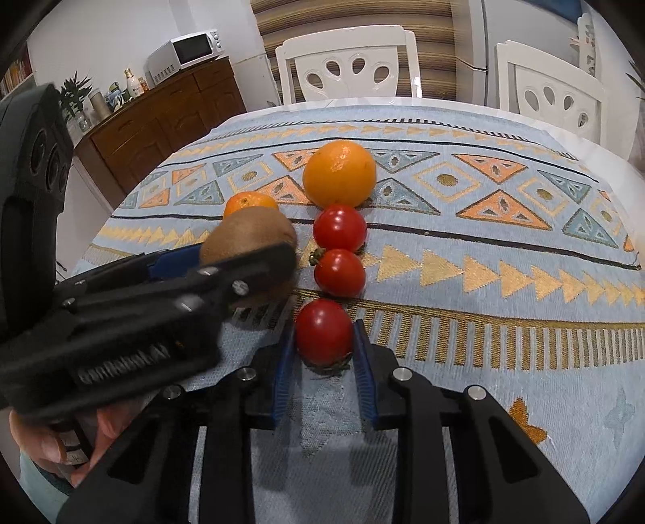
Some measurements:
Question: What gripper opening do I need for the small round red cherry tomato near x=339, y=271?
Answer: 2.7 cm

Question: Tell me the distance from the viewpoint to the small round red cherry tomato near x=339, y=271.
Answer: 12.8 cm

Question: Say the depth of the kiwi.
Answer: 11.9 cm

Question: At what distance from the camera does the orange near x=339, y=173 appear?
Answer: 16.0 cm

